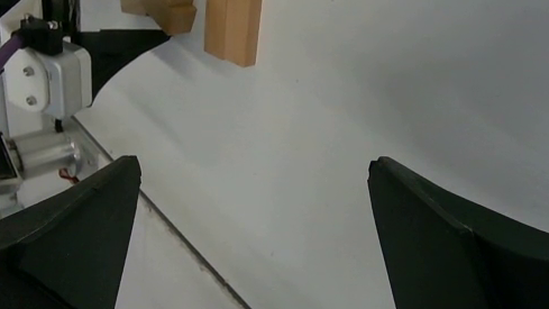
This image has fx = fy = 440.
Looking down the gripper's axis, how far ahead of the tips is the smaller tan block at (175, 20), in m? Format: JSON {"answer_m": 0.218}
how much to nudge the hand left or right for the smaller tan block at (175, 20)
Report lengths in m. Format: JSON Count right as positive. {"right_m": -0.068}
